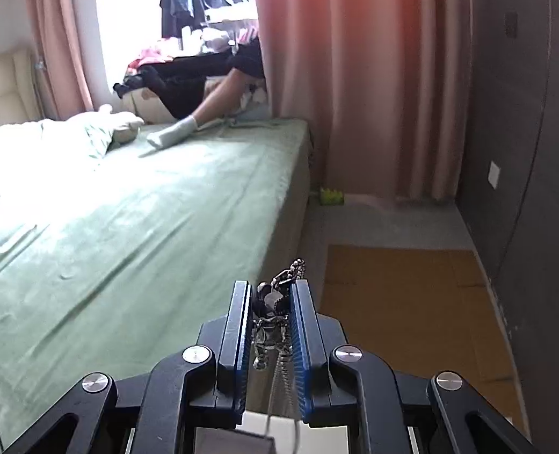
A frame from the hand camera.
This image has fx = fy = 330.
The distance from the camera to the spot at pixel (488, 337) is 92.9 centimetres.
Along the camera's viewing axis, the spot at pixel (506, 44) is 87.6 centimetres out.
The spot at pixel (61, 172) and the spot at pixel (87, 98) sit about 90.2 centimetres from each other.
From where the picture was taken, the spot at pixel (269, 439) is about 33.3 centimetres away.
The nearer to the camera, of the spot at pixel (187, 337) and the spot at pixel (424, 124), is the spot at pixel (187, 337).
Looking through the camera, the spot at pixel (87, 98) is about 167.6 centimetres away.
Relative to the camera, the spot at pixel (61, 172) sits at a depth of 106.7 centimetres.
